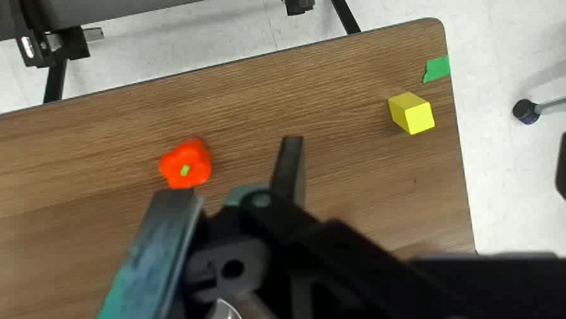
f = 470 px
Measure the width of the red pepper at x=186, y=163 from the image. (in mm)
48
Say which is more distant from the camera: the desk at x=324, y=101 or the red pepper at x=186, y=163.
desk
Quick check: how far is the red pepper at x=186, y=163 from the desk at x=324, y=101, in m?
0.167
